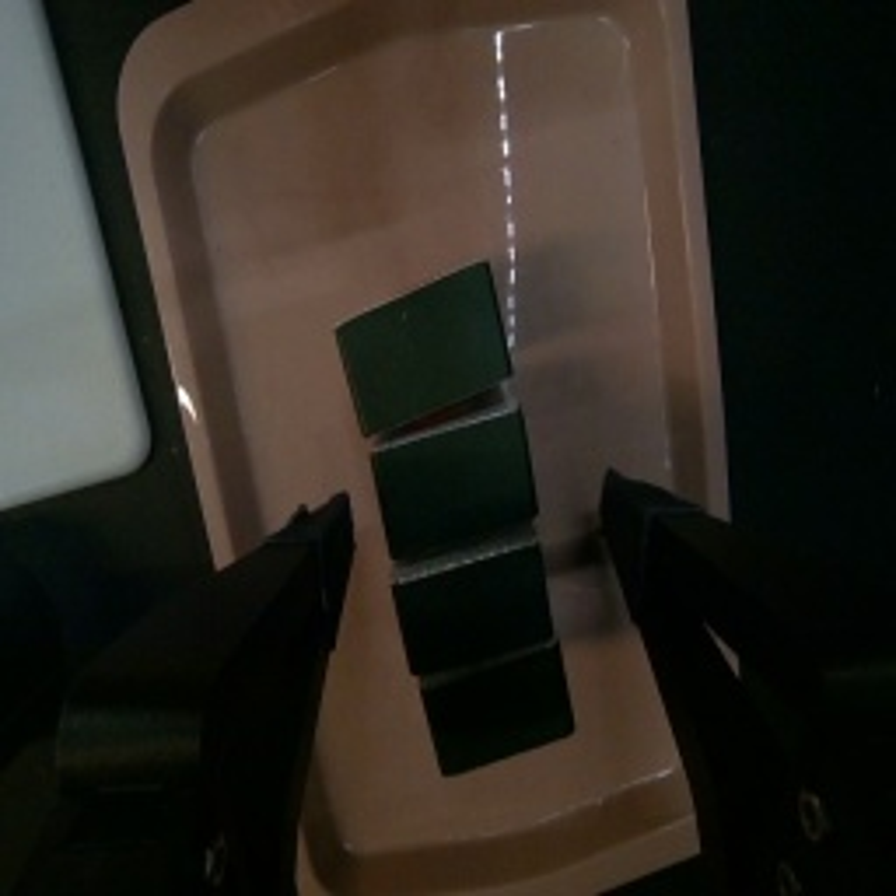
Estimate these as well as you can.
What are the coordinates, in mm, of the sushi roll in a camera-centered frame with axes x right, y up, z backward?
(1, -11, -136)

